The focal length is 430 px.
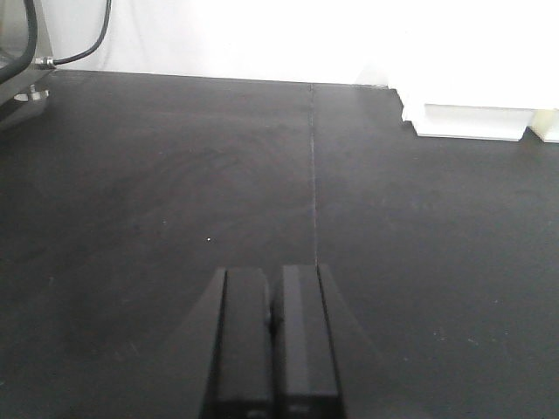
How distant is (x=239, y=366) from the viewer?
0.079m

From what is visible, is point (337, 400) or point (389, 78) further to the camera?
point (389, 78)

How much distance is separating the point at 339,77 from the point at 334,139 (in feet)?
0.754

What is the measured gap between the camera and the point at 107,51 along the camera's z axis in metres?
0.742

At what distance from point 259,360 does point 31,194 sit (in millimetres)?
414

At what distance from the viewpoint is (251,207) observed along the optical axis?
41.2 centimetres

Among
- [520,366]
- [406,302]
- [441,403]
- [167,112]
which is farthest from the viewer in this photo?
[167,112]

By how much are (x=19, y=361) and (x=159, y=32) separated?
23.02 inches

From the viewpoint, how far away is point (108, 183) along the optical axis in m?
0.442

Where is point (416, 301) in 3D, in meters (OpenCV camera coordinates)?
(0.106, 0.081, 0.318)

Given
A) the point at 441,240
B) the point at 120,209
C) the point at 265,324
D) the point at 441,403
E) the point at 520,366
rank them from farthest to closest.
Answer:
the point at 120,209 > the point at 441,240 > the point at 520,366 > the point at 441,403 > the point at 265,324

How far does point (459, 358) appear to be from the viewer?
278 mm

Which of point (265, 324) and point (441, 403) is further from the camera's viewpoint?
point (441, 403)

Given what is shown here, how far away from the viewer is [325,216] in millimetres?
404

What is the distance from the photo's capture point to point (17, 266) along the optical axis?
0.337 meters

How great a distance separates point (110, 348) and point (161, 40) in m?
0.577

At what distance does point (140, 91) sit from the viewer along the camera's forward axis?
67.5 cm

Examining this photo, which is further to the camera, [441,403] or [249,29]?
[249,29]

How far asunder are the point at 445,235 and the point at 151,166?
30.6 centimetres

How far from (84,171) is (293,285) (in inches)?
16.43

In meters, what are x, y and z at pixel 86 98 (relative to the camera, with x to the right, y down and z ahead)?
(-0.273, -0.138, 0.644)

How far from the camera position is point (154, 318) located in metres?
0.297

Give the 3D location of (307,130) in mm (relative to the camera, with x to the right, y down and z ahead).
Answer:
(49, -79, 565)
